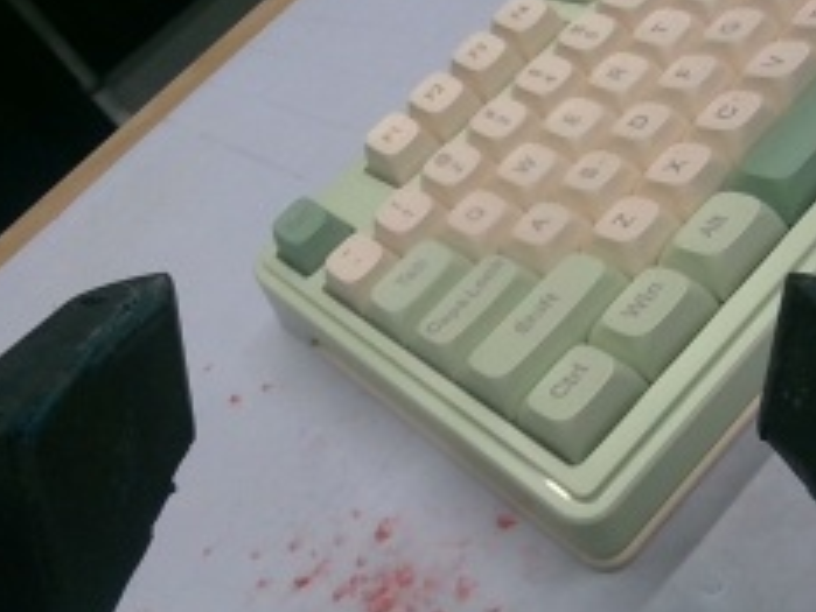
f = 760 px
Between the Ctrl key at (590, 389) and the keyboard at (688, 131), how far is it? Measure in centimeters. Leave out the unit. 7.9
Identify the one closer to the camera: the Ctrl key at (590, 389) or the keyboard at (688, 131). Ctrl key
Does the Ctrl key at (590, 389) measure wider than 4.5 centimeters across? no
